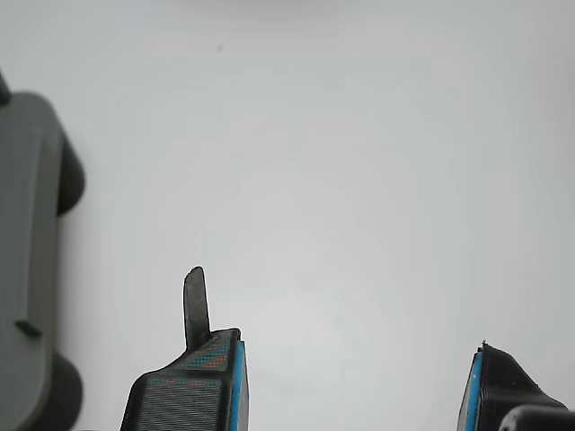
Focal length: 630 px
Given 50 cm, is the point at 556,382 nearer the camera than that? Answer yes or no. -> yes
What distance separates the point at 187,203 from the camera? Use cm. -> 31.5
Which object has the greater depth, the point at 432,65 or the point at 31,284? -> point at 432,65
